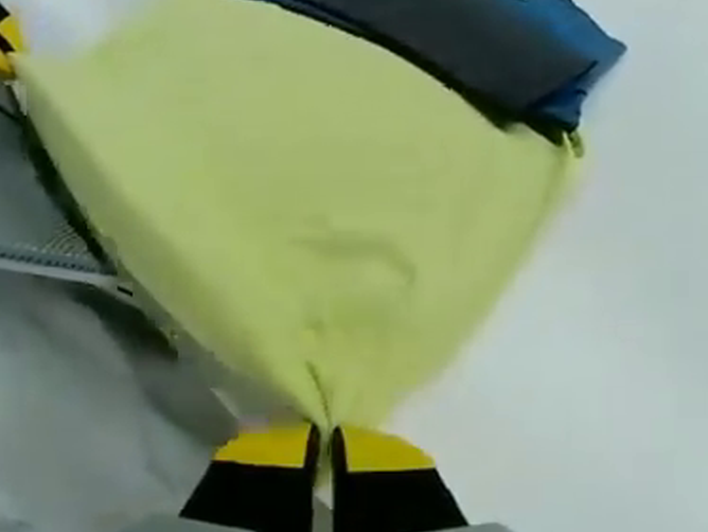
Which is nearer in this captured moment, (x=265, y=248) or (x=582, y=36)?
(x=265, y=248)

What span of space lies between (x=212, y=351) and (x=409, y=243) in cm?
8.8

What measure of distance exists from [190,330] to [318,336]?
0.048 meters

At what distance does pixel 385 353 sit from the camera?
5.81 inches

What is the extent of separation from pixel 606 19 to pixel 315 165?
30.4 cm

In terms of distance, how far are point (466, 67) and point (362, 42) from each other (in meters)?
0.068

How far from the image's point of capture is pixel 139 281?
0.146m

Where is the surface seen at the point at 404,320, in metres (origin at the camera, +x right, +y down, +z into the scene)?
(0.019, 0.021, 0.151)

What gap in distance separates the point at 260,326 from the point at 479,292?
0.091 meters

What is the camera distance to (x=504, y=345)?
16.1cm

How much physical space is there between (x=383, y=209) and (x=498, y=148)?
78mm

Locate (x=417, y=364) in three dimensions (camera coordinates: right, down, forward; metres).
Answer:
(0.025, 0.039, 0.153)

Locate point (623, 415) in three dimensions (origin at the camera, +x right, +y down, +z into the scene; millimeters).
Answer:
(127, 71, 147)

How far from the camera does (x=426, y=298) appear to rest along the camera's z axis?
0.512 ft

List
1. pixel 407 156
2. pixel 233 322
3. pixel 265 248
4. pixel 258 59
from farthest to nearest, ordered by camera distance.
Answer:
pixel 258 59, pixel 407 156, pixel 265 248, pixel 233 322

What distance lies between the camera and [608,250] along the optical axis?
0.175 metres

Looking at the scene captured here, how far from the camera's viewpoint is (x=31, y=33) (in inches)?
10.97

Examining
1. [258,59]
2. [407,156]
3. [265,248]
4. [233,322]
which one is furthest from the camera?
[258,59]

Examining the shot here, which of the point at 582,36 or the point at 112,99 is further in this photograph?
the point at 582,36

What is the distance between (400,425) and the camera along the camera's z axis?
0.497 ft

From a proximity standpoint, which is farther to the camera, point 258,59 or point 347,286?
point 258,59

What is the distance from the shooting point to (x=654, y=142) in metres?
0.200

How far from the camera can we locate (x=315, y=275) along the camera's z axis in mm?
152
